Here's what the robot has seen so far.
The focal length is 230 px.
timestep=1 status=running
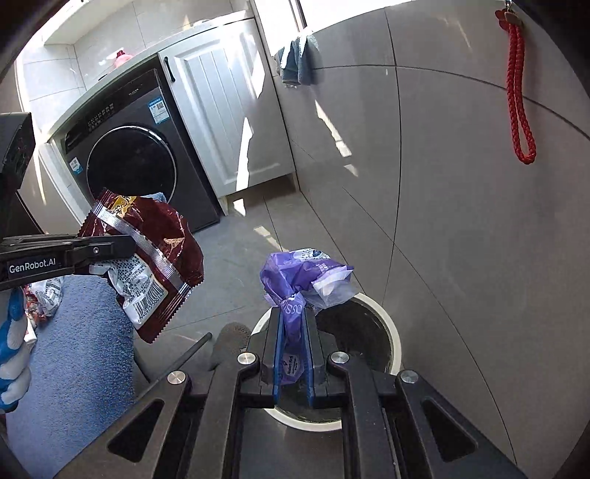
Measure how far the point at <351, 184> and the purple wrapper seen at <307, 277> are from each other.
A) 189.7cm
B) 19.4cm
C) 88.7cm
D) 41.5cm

D)

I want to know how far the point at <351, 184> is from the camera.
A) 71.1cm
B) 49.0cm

B)

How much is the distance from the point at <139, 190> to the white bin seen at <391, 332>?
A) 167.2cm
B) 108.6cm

B)

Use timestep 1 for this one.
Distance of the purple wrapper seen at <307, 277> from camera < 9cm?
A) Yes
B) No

B)

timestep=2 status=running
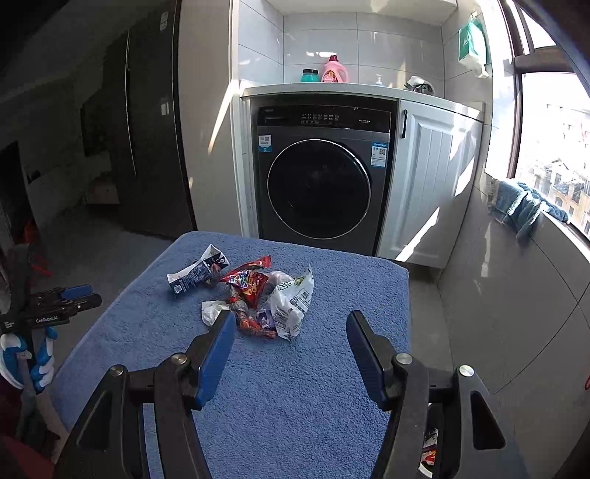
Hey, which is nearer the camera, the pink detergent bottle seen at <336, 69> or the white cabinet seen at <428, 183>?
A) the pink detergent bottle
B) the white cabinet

B)

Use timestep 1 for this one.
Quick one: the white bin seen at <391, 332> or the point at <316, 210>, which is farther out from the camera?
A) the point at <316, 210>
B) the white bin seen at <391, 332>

A)

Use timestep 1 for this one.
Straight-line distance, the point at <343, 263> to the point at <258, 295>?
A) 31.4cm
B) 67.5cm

A)

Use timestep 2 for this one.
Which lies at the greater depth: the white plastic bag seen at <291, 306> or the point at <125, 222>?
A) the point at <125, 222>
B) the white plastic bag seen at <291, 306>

A)

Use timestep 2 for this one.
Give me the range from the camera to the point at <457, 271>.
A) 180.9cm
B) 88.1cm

B)

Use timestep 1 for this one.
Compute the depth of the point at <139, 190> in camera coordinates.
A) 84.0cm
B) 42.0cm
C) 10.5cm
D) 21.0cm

A)

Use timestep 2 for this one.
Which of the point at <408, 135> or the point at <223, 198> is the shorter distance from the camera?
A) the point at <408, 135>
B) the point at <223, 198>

A)

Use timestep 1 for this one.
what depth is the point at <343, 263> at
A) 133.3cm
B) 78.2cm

B)

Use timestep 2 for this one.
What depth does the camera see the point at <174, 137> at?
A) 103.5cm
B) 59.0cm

A)

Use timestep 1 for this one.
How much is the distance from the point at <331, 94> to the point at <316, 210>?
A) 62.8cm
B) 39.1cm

A)

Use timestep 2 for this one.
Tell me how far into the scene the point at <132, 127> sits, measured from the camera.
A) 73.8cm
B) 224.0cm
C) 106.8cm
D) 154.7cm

C)

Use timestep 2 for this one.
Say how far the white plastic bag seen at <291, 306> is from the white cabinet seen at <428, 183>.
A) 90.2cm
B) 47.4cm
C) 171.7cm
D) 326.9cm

A)

